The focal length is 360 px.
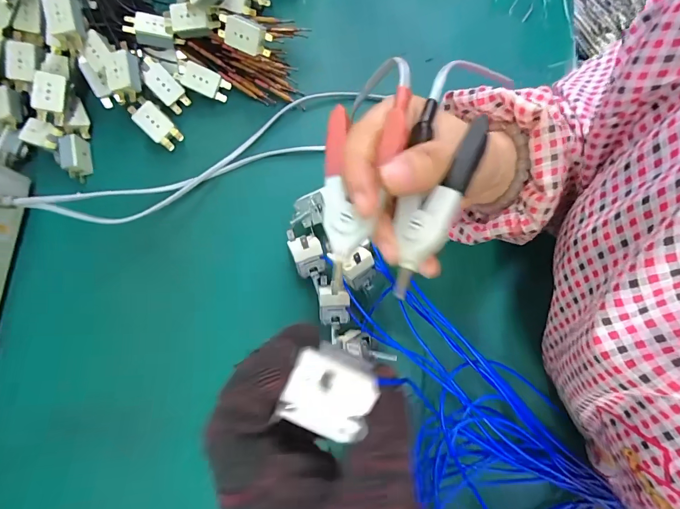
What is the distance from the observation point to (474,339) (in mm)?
369

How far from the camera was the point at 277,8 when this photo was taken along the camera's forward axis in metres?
0.44

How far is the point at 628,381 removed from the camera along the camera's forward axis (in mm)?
184

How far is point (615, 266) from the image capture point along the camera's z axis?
207 millimetres

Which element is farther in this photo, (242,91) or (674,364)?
(242,91)

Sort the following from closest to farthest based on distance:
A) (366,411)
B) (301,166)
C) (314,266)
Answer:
1. (366,411)
2. (314,266)
3. (301,166)

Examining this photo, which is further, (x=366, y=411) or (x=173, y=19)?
(x=173, y=19)

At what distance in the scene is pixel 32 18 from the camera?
388 millimetres

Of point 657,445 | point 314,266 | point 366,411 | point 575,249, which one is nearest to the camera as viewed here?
point 366,411

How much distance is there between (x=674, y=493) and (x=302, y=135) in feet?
1.31

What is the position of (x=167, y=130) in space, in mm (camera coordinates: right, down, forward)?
(-190, -137, 399)

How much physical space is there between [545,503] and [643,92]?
33.4 cm

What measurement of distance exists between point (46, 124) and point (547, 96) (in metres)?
0.47

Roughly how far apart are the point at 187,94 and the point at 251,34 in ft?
0.35

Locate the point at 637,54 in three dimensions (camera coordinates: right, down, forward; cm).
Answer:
(17.1, -11.5, 20.8)

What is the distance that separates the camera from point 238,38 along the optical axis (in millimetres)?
376

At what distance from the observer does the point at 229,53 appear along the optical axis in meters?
0.41

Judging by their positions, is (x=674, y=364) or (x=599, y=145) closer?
(x=674, y=364)

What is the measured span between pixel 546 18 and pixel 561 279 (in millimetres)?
350

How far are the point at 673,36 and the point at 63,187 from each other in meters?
0.54

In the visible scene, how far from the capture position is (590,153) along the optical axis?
0.26 meters

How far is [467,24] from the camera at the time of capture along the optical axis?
0.43 m

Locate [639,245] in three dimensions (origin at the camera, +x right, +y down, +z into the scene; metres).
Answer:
(0.159, -0.005, 0.192)
